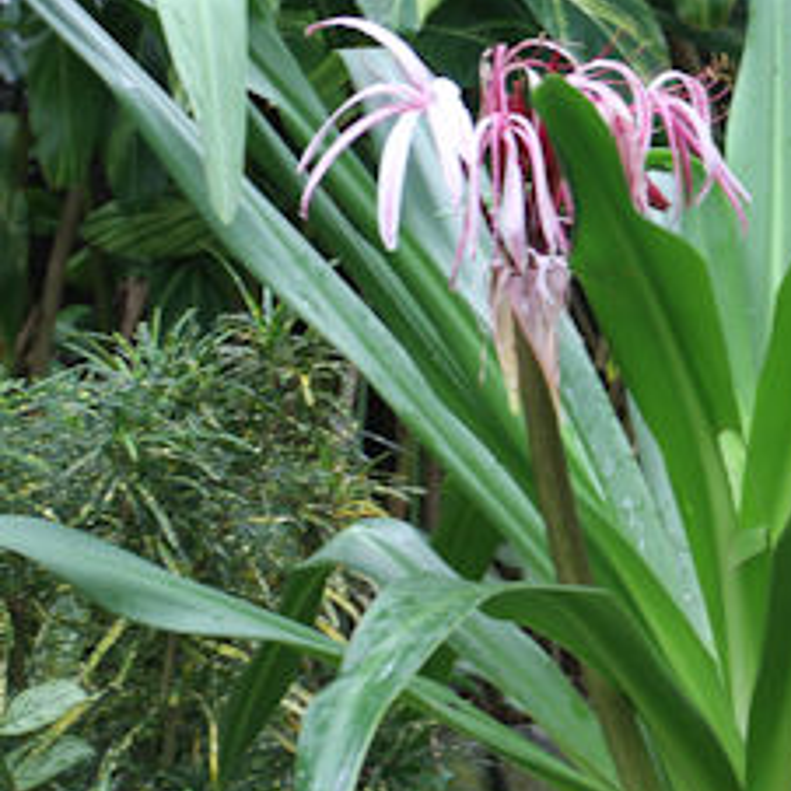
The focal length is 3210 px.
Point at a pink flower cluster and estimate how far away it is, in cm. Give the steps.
Location: (523, 162)
Opposite edges: (309, 148), (736, 180)
Span in the image = √((736 − 309)² + (180 − 148)²) = 428 px
Physical span ≈ 36.0 cm
Distance = focal length × physical span / span in the image = 3210 × 36.0 / 428 = 270.0 cm
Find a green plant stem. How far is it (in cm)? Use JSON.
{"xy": [600, 691], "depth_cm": 285.9}
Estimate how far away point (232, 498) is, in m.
3.541
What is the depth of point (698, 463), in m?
3.001
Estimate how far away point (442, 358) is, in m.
3.083
